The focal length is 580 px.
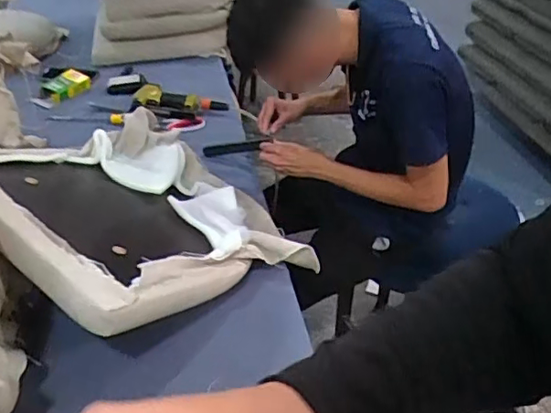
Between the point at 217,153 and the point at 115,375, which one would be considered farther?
the point at 217,153

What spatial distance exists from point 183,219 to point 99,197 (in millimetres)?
157

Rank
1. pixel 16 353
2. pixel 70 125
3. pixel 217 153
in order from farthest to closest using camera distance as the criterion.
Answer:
pixel 70 125
pixel 217 153
pixel 16 353

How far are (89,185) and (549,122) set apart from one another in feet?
5.968

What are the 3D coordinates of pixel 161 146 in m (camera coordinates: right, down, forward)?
(-0.230, -0.121, 1.169)

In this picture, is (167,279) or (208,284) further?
(208,284)

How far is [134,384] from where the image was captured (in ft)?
2.900

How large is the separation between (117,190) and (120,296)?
0.362 m

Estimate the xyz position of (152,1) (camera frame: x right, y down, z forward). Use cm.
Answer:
(-36.2, -60.2, 170.2)

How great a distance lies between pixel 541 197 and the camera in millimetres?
2404

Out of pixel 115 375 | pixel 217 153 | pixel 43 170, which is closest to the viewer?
pixel 115 375

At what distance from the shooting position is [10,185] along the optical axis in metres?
0.932

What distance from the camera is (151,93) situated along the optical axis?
1577 millimetres

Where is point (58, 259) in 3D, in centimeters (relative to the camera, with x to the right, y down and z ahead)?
(-29.0, 7.1, 76.9)

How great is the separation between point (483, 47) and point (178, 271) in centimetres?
185.6

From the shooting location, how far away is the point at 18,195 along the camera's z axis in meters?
0.941

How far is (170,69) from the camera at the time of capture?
1.892 m

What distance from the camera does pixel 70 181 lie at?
40.50 inches

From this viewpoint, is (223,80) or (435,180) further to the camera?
(223,80)

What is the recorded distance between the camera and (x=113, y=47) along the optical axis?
1896mm

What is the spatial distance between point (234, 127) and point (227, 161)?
0.613ft

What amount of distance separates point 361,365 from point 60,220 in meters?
0.798

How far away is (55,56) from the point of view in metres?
1.883
